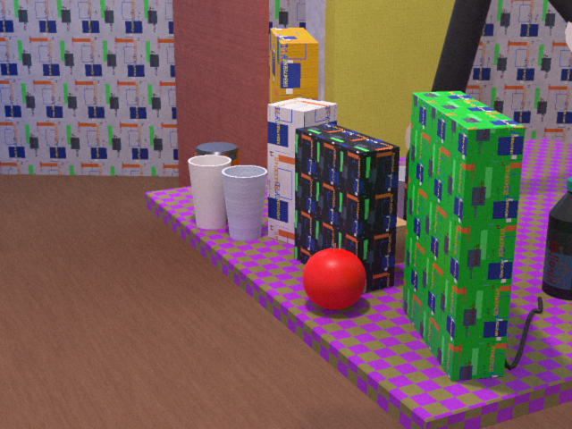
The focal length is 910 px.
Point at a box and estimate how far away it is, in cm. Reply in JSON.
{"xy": [461, 230], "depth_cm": 93.1}
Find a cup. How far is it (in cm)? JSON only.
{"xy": [245, 200], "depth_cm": 137.5}
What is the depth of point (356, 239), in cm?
118.2
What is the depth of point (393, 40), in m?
3.12
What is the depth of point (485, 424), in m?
0.95
